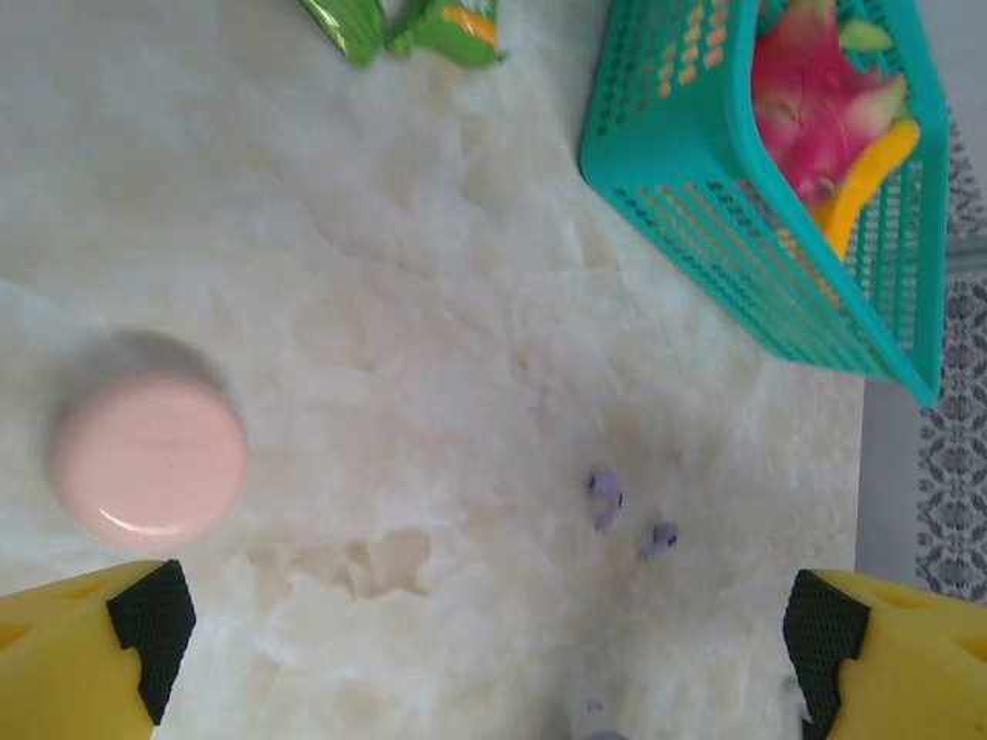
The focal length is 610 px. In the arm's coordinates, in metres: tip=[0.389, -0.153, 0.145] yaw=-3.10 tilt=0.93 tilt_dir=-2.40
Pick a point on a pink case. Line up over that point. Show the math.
Pink case: pixel (148, 458)
Going straight down, the gripper lands at: (209, 518)
Offset right in the image ~ -0.017 m
Offset up in the image ~ 0.018 m
Image right, in the arm's axes = (cos(yaw), sin(yaw)) = (cos(-3.10), sin(-3.10)) = (-0.999, -0.042)
Image up, in the arm's axes = (-sin(yaw), cos(yaw)) = (0.042, -0.999)
Move = offset right * image right + offset up * image up = -0.017 * (-0.999, -0.042) + 0.018 * (0.042, -0.999) = (0.018, -0.017) m
Target = tip + move = (0.389, -0.153) + (0.018, -0.017) = (0.407, -0.170) m
Length of the move = sqrt(0.018**2 + (-0.017)**2) = 0.025 m
Lined up to begin with (within 0.02 m)? 0.025 >= 0.02, so no
